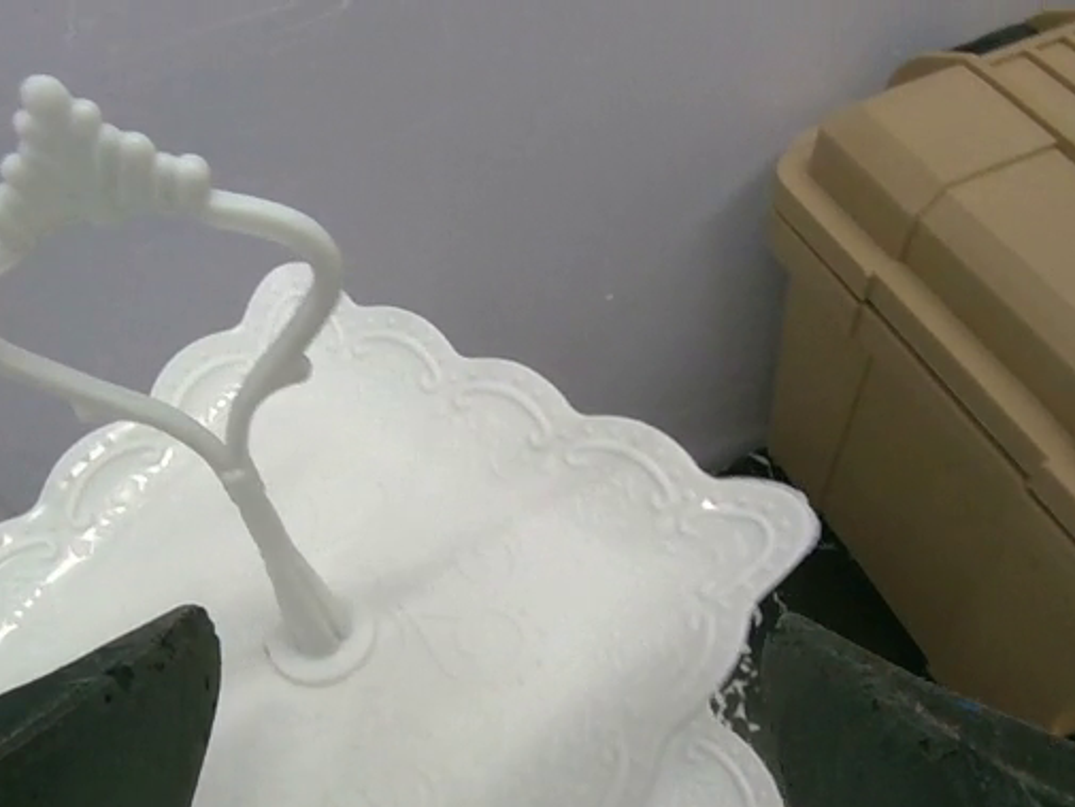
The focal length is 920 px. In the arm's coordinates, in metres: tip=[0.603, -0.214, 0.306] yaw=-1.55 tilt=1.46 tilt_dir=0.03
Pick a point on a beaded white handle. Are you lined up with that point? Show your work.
Beaded white handle: at (90, 175)
Spot straight below the gripper: (499, 685)
Offset right in the image: about -0.036 m
Offset up in the image: about 0.016 m
Image right, in the arm's axes = (cos(yaw), sin(yaw)) = (cos(-1.55), sin(-1.55)) = (0.021, -1.000)
Image up, in the arm's axes = (-sin(yaw), cos(yaw)) = (1.000, 0.021)
Move = offset right * image right + offset up * image up = -0.036 * (0.021, -1.000) + 0.016 * (1.000, 0.021) = (0.015, 0.036) m
Goal = tip + move = (0.603, -0.214) + (0.015, 0.036) = (0.618, -0.178) m
Distance to move = sqrt(0.015^2 + 0.036^2) = 0.039 m
Lined up (within 0.02 m)? 0.039 >= 0.02, so no
